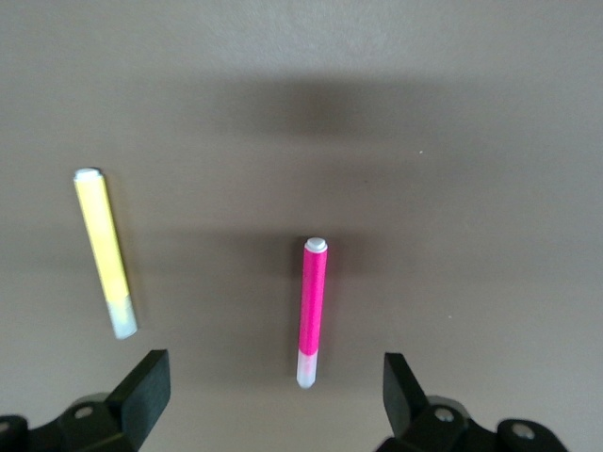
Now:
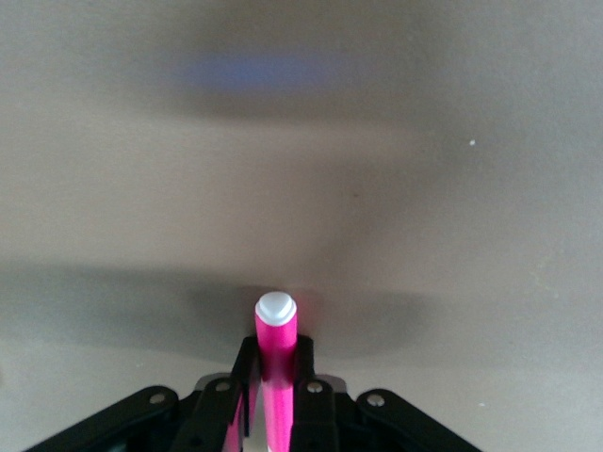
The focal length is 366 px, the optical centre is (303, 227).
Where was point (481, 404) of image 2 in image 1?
[450, 316]
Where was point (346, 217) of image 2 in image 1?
[360, 193]
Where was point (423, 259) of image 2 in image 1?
[403, 216]
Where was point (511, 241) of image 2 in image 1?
[449, 203]
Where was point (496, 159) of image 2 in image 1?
[434, 159]
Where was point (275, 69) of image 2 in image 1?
[325, 121]
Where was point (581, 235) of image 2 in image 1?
[485, 198]
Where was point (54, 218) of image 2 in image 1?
[204, 201]
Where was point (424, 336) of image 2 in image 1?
[409, 266]
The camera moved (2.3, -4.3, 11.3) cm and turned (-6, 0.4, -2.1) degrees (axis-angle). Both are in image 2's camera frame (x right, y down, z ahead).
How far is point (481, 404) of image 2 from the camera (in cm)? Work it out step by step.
Same point in image 1: (450, 316)
Lens distortion: small
Corrected for the turn = (450, 316) rotated by (6, -0.4, 2.1) degrees = (442, 281)
Parallax in y = 281 - 404 = -123 px
Pixels from centre = 281 - 227 = 54 px
Depth = (focal length * move down - pixels from centre * move ahead) / parallax = (366 * (-4.3) - 54 * 11.3) / (-123) = (-1573.8 - 610.2) / (-123) = -2184 / (-123) = 17.8 cm
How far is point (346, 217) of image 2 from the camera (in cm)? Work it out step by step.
Same point in image 1: (360, 193)
Lens distortion: small
Corrected for the turn = (360, 193) rotated by (6, -0.4, 2.1) degrees = (360, 156)
Parallax in y = 156 - 217 = -61 px
Pixels from centre = 156 - 227 = -71 px
Depth = (focal length * move down - pixels from centre * move ahead) / parallax = (366 * (-4.3) - (-71) * 11.3) / (-61) = (-1573.8 - (-802.3)) / (-61) = -771.5 / (-61) = 12.6 cm
